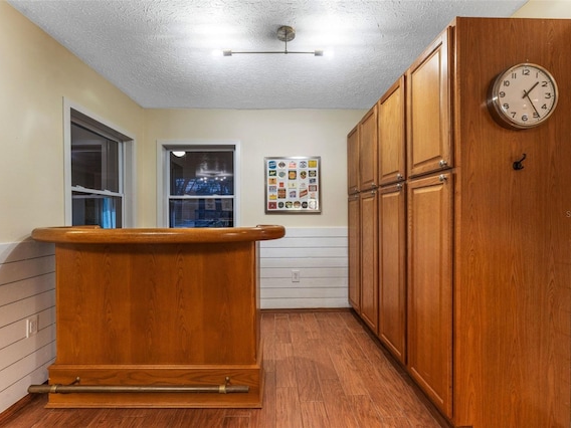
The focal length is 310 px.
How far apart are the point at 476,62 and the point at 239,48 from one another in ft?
4.74

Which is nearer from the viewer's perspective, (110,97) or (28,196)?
(28,196)

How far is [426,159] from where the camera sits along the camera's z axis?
1.63m

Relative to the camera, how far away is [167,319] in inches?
66.4

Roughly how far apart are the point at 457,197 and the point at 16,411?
257 centimetres

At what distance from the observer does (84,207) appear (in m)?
2.54

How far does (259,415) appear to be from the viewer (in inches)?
64.8

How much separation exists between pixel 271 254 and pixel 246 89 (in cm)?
166

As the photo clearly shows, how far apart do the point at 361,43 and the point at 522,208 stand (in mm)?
1409

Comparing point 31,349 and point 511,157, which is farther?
point 31,349

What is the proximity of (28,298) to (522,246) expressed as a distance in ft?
8.65

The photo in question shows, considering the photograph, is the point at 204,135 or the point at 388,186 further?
the point at 204,135

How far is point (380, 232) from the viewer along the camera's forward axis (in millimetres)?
2319

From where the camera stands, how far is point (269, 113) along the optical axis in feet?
10.9

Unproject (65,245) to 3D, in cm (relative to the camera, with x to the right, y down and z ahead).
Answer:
(-120, 17, 165)

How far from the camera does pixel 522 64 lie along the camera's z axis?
1.35 m

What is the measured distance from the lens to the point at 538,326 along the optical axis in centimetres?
141

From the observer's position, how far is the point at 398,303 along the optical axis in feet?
6.59

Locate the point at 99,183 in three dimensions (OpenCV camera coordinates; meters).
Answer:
(-1.72, -0.28, 2.78)

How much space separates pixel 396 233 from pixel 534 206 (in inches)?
30.1

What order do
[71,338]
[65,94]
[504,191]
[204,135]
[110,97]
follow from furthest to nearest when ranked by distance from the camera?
[204,135], [110,97], [65,94], [71,338], [504,191]

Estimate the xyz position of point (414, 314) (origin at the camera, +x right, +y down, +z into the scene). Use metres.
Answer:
(0.75, 0.59, 1.79)

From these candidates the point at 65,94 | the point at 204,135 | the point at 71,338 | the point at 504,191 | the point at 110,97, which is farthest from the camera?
the point at 204,135
